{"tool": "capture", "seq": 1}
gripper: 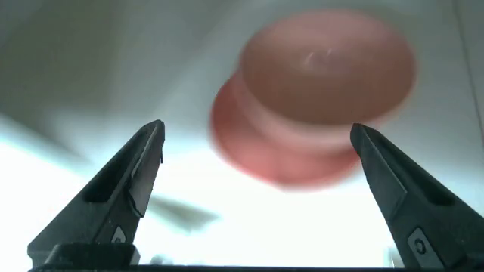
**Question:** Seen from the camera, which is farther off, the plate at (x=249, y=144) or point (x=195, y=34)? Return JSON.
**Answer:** {"value": "point (x=195, y=34)"}

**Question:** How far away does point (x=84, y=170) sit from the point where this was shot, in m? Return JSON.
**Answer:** {"value_m": 0.285}

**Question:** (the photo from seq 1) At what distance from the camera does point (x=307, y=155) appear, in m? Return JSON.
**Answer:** {"value_m": 0.243}

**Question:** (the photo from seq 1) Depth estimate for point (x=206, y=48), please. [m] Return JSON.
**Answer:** {"value_m": 0.352}

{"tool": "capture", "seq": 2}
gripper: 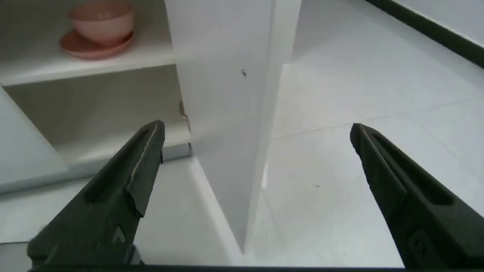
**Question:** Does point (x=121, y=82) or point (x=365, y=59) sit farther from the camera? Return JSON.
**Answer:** {"value": "point (x=365, y=59)"}

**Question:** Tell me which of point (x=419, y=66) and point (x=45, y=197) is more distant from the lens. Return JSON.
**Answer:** {"value": "point (x=419, y=66)"}

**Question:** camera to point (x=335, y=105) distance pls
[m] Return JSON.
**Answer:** {"value_m": 1.101}

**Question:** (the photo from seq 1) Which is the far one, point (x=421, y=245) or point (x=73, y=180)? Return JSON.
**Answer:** {"value": "point (x=73, y=180)"}

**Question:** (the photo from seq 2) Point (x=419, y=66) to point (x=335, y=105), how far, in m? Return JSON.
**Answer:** {"value_m": 0.629}

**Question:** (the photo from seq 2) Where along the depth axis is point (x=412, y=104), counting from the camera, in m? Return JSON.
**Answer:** {"value_m": 1.119}

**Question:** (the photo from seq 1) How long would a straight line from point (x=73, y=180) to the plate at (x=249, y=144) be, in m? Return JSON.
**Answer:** {"value_m": 0.205}

